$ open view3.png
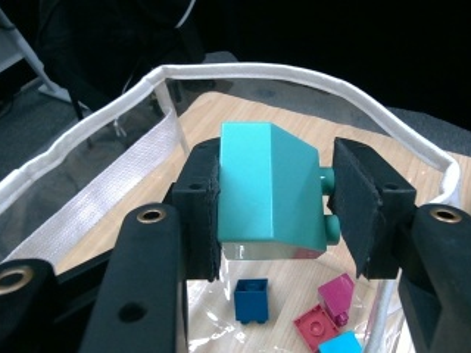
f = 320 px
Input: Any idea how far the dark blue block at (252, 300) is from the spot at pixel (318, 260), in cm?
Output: 8.6 centimeters
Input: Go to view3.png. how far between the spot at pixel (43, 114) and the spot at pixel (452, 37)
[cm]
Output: 193.1 centimeters
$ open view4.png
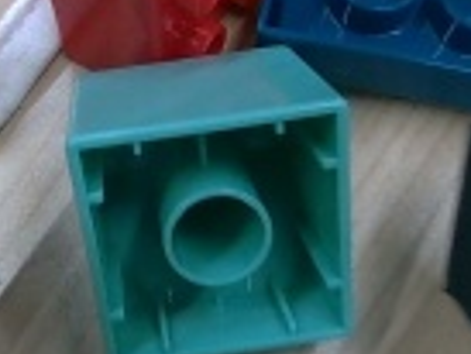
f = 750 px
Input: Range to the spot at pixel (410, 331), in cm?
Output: 10.6 centimeters
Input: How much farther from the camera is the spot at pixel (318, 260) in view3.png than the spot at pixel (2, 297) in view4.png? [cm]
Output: 23.2 centimeters
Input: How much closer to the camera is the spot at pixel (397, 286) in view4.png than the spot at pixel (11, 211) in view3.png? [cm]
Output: 8.4 centimeters
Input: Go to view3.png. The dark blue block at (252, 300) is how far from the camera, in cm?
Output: 30.2 centimeters
